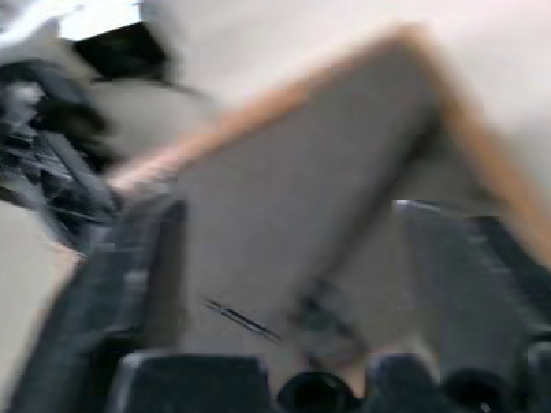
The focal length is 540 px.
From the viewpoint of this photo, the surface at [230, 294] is 8.3 inches away.
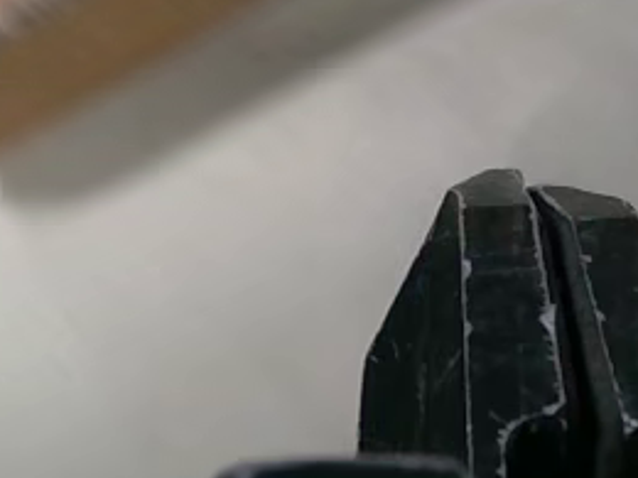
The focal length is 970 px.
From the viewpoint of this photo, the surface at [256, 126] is 5.0 inches away.
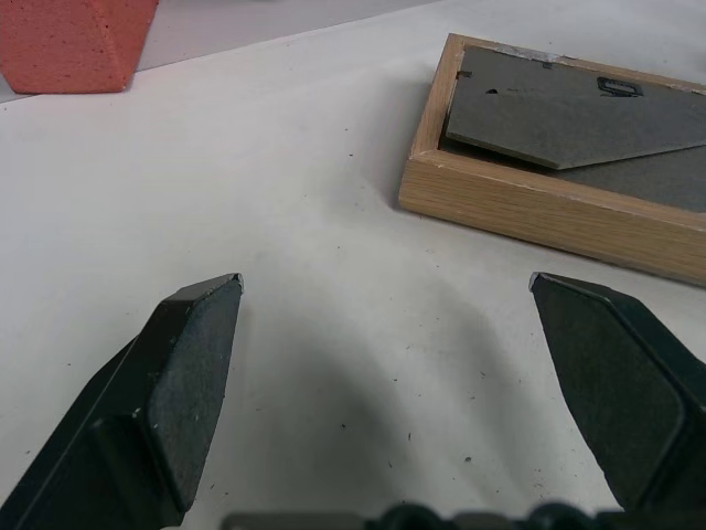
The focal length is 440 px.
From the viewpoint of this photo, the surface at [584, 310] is 3.3 inches away.
